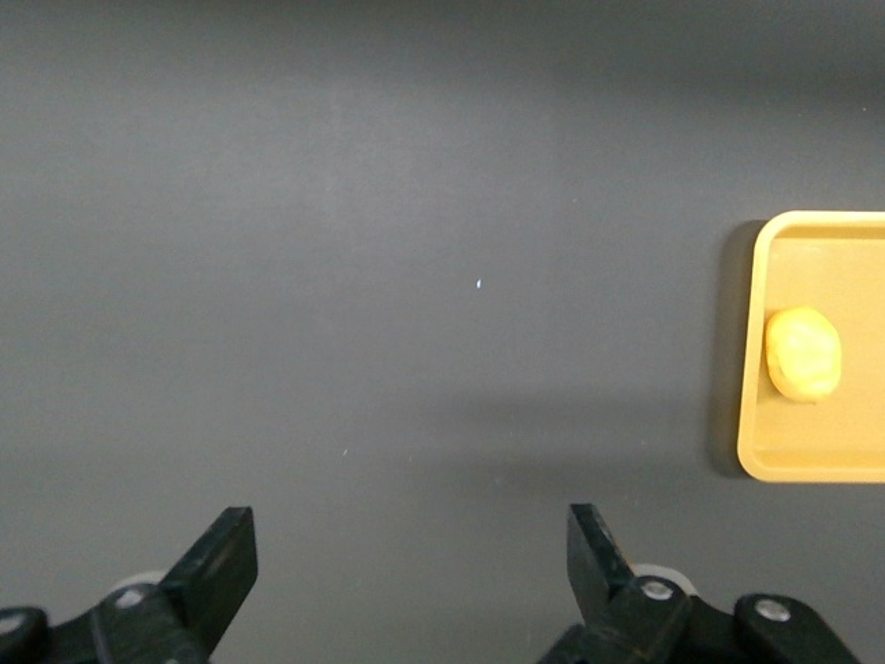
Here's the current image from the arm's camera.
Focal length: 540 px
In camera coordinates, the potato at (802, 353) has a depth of 486 mm.
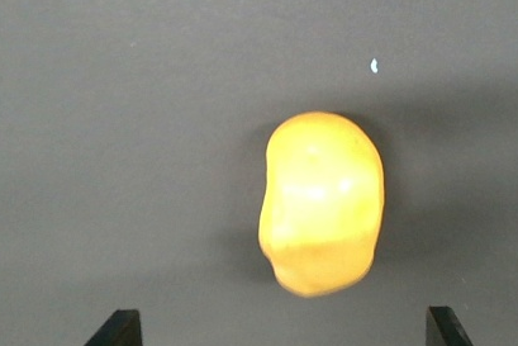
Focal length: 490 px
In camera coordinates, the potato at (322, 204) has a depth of 226 mm.
